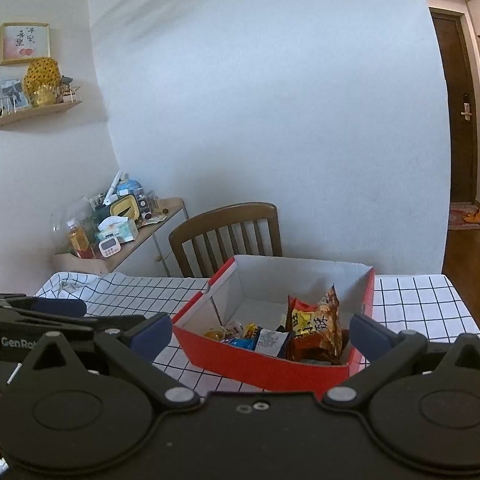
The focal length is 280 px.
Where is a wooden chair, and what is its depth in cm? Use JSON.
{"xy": [227, 236], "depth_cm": 115.5}
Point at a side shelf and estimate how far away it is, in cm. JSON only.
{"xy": [150, 229], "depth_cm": 107.4}
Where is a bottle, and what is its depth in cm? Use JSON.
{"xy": [78, 236], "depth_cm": 81.1}
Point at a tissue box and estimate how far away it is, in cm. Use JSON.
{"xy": [118, 229], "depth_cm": 94.5}
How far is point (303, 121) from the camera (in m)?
1.016
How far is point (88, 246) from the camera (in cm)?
84.8
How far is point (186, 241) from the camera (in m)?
1.078
